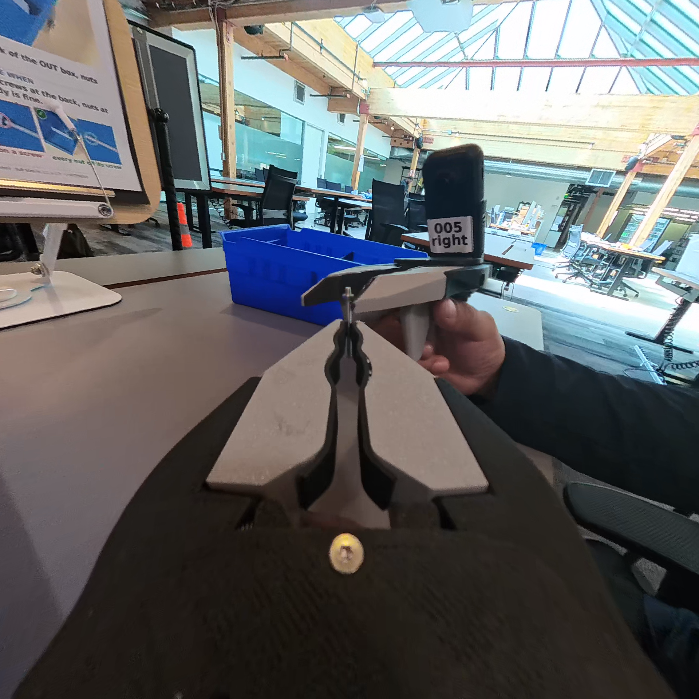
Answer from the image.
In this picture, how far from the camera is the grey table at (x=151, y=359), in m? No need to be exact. About 0.29 m
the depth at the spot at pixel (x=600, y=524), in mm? About 354 mm
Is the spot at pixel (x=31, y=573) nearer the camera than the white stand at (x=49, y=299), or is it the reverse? The spot at pixel (x=31, y=573)
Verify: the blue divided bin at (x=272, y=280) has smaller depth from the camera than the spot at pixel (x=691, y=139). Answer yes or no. Yes
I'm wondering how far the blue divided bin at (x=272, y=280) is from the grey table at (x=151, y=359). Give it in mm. About 182 mm
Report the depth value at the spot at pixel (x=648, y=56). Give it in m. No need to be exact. About 4.33 m
